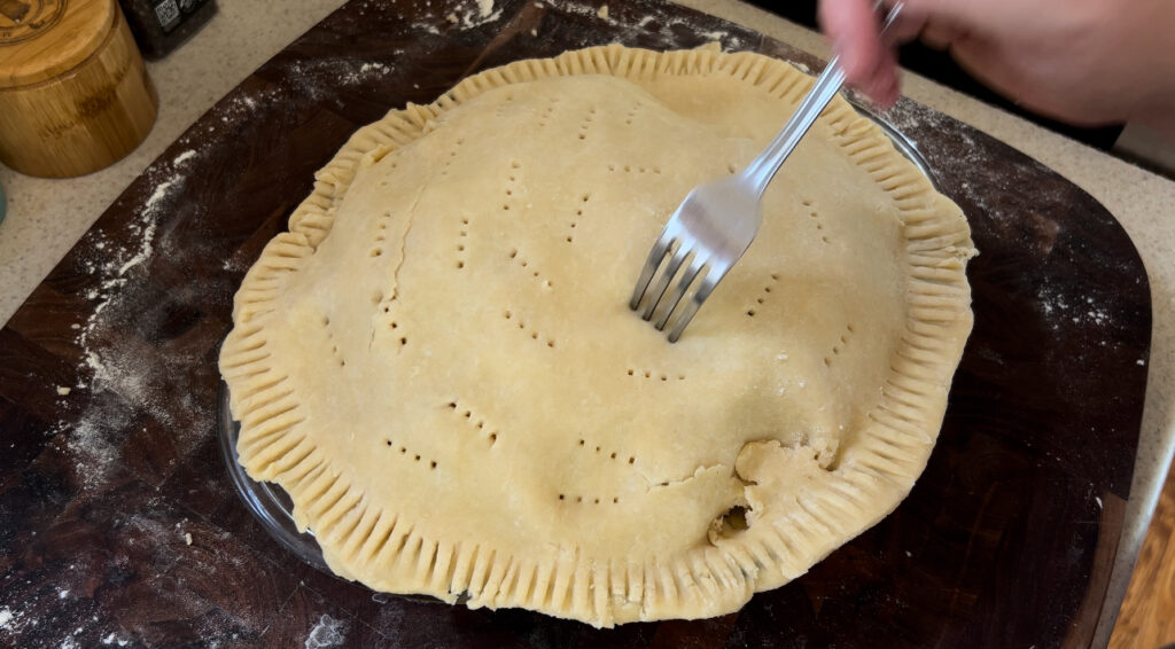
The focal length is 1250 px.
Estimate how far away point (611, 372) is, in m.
0.417
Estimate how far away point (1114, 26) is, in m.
0.381
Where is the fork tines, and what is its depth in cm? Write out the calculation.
Pixel: (667, 276)
Endpoints: (669, 341), (683, 233)
Apparent size = √((683 − 669)² + (341 − 233)²) = 109 px
True size ≈ 3.6 cm
Distance = focal length × true size / apparent size = 1250 × 3.6 / 109 = 41.3 cm
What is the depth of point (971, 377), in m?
0.500
